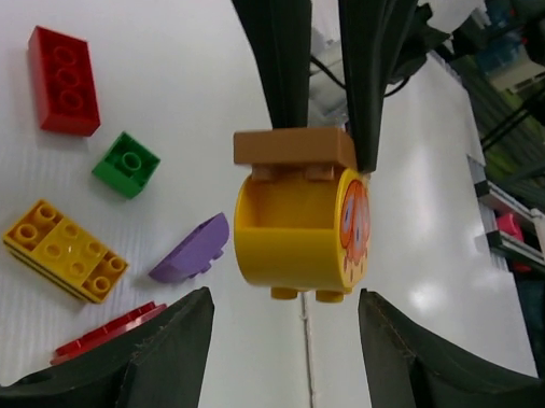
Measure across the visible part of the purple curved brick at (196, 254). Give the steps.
Actual size ≈ 2.6 cm
Edges: (183, 241), (209, 268)
Apparent size = √((209 - 183)² + (268 - 241)²) = 37 px
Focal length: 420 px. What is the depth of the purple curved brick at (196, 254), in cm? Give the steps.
Distance = focal length × actual size / apparent size = 420 × 2.6 / 37 = 29.5 cm
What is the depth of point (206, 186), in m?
0.355
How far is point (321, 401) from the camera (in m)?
0.373
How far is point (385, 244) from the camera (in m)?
0.529
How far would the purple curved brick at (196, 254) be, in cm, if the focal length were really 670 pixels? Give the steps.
Distance = focal length × actual size / apparent size = 670 × 2.6 / 37 = 47.1 cm
